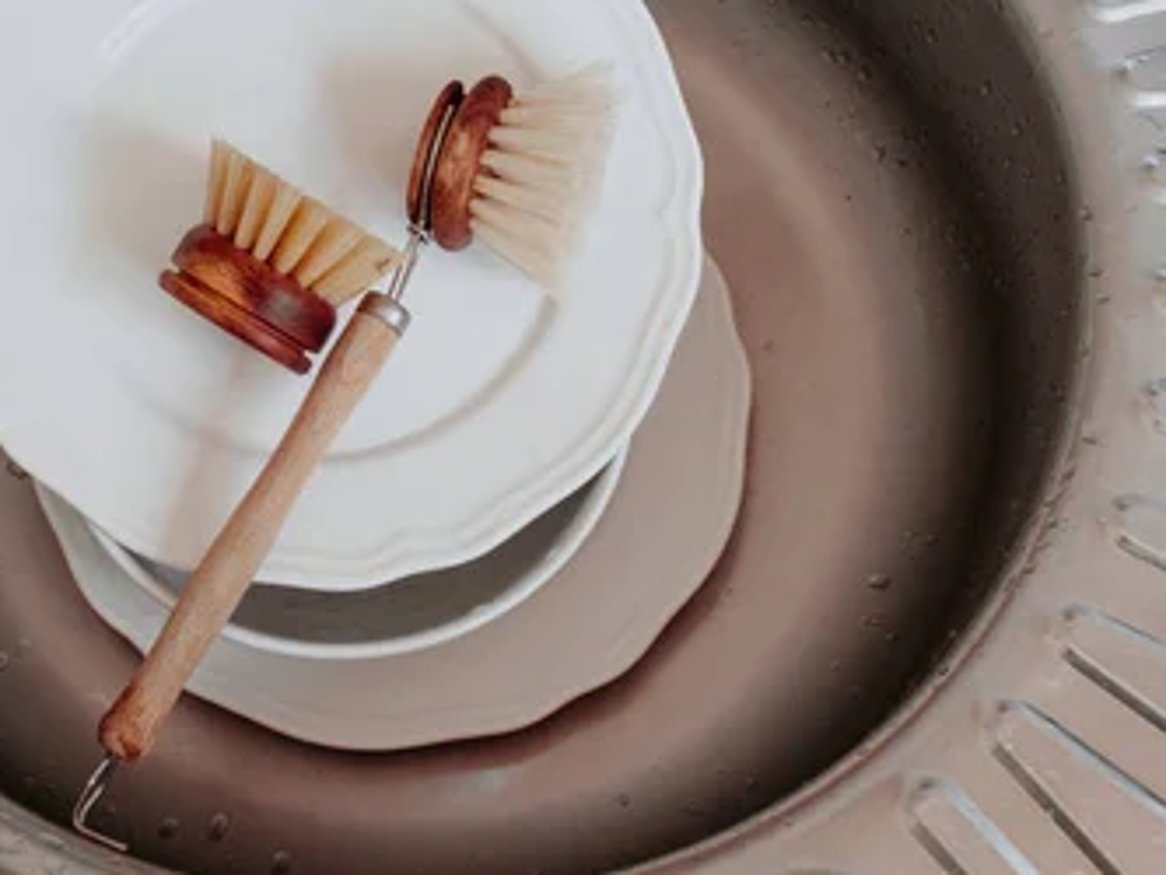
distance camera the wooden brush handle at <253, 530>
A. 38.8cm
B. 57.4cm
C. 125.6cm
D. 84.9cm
D. 84.9cm
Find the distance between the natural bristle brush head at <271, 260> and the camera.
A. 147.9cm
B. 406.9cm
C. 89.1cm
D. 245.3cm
C. 89.1cm
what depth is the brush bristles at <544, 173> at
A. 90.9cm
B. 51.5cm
A. 90.9cm
